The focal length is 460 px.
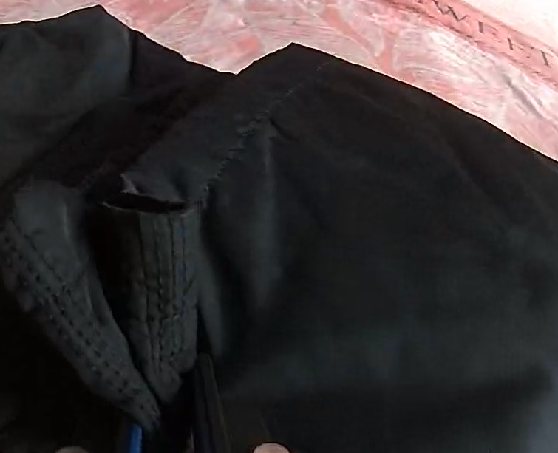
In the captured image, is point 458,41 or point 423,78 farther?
point 458,41

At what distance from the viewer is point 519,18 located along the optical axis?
497mm

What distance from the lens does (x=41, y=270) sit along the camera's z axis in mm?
88

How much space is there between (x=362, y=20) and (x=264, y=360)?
1.189ft

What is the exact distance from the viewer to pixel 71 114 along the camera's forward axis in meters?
0.228

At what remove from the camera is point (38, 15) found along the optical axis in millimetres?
359

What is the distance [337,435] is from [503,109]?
31.7 cm

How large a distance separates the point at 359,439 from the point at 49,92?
0.771 feet

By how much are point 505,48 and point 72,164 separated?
0.440 m

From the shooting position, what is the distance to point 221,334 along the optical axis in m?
0.123

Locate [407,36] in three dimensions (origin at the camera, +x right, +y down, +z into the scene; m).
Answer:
(0.125, -0.171, 0.380)

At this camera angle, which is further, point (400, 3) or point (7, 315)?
point (400, 3)

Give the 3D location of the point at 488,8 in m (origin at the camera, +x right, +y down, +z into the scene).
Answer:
(0.285, -0.276, 0.492)

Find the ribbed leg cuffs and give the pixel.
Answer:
(133, 286)

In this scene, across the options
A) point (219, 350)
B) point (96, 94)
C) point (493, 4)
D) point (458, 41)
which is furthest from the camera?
point (493, 4)

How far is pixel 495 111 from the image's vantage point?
1.078 ft

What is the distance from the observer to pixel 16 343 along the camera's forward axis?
134mm

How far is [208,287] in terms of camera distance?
12.7 cm
